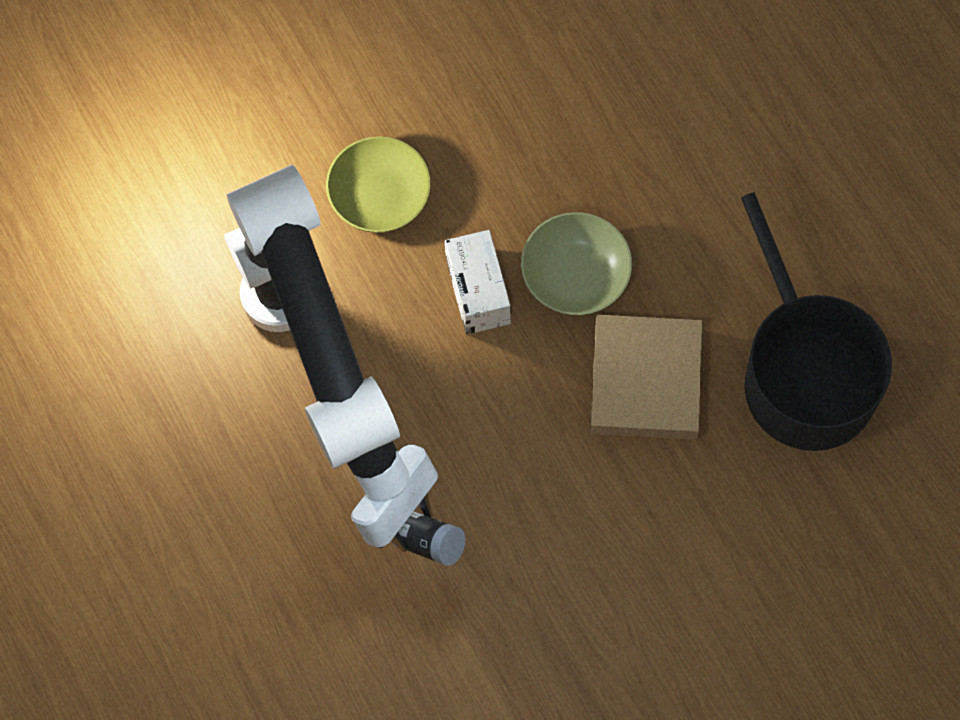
How far away from the viewer does the pot at pixel (812, 361) sit?
A. 6.71 m
B. 13.61 m
C. 3.30 m
D. 27.63 m
Answer: C. 3.30 m
Checking: how far is the bowl at pixel (378, 184) from my camera right now?
A. 10.09 m
B. 5.87 m
C. 17.37 m
D. 3.41 m
Answer: D. 3.41 m
Kindly provide the distance between the box at pixel (477, 282) and the pot at pixel (812, 361).
A. 0.50 m
B. 0.28 m
C. 0.16 m
Answer: A. 0.50 m
Give the depth of the box at pixel (477, 282) relative to the camera.
A. 3.28 m
B. 2.13 m
Answer: A. 3.28 m
Please report the distance between the lens and the point at (631, 373).
A. 0.77 m
B. 1.59 m
C. 0.38 m
D. 3.26 m
Answer: D. 3.26 m
Tell me the distance from the camera to the point at (667, 435).
A. 6.53 m
B. 3.26 m
Answer: B. 3.26 m
Distance of the point at (481, 234) from the lens?
A. 0.77 m
B. 3.30 m
C. 1.59 m
D. 0.37 m
Answer: B. 3.30 m
